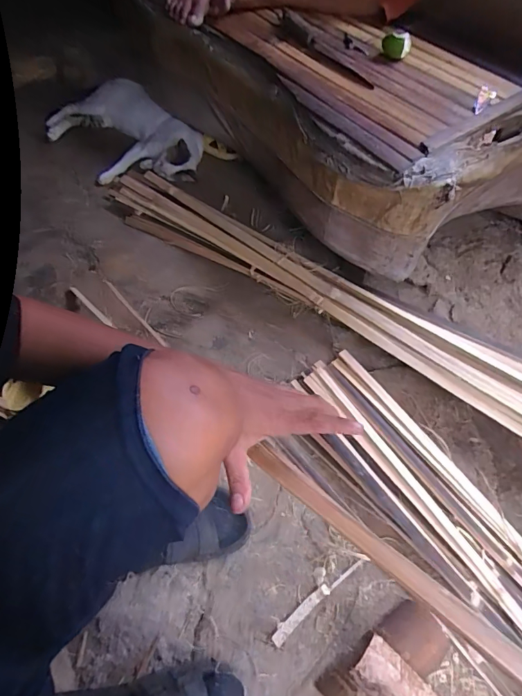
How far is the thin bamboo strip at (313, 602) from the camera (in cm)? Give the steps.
Edges: (274, 645), (363, 556)
Actual span ≈ 18.9 cm
Span in pixels = √((363 - 274)² + (645 - 556)²) = 126 px
Focal length ≈ 440 px
Distance = focal length · actual span / span in pixels = 440 · 18.9 / 126 = 66.0 cm
